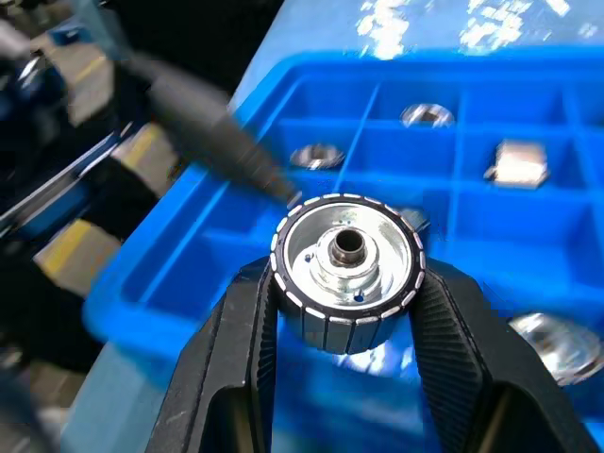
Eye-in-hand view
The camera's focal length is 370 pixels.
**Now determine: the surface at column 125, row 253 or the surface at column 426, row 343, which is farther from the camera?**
surface at column 125, row 253

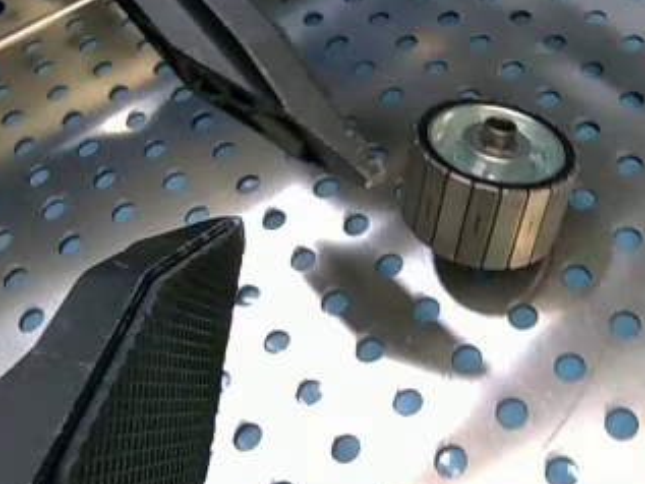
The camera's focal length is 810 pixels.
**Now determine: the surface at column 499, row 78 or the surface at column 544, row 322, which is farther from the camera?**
surface at column 499, row 78

